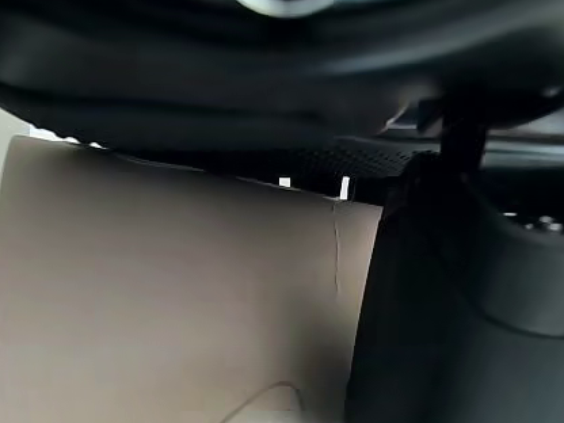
Along the camera's viewing axis, the point at [117, 214] is 8.1 centimeters out.
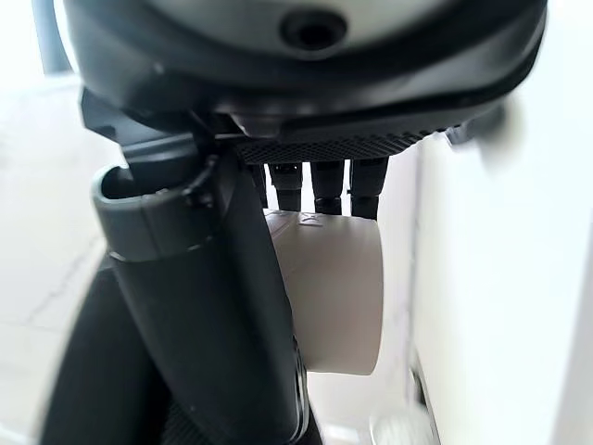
Along the camera's viewing axis, the point at [378, 130] is 5.9 centimeters out.
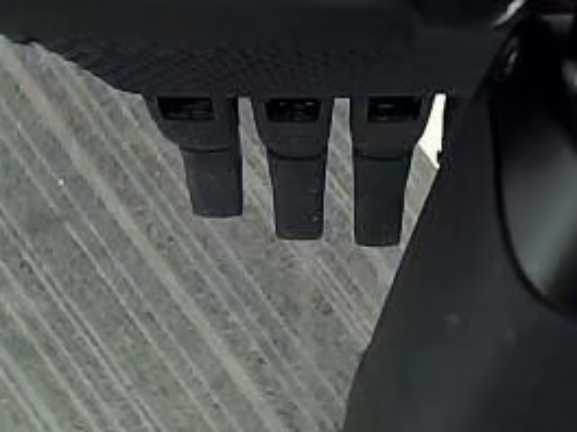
Along the camera's viewing axis, the point at [57, 243] is 58.1 centimeters out.
